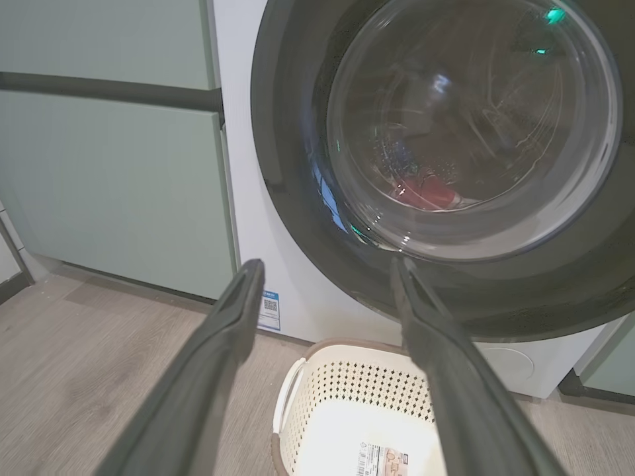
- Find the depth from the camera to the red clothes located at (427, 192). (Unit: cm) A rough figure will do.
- 45 centimetres
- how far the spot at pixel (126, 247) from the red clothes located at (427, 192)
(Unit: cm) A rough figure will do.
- 62 centimetres
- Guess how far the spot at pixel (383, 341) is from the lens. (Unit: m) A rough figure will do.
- 0.62 metres
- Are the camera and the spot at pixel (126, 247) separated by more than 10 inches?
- Yes
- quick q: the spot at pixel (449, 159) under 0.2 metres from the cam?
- No
